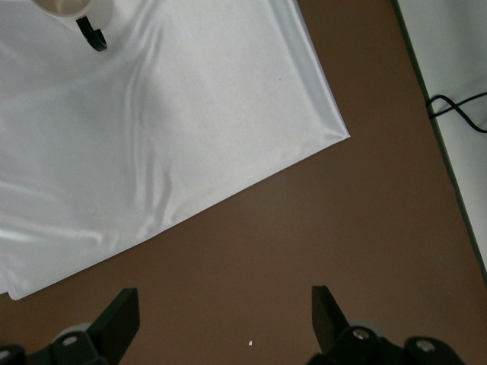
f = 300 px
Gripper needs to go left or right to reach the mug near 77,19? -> left
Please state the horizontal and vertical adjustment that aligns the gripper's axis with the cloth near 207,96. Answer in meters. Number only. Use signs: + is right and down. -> -0.052, -0.169
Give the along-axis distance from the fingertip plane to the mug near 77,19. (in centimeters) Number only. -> 26.4
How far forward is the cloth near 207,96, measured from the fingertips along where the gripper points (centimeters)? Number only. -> 36.9
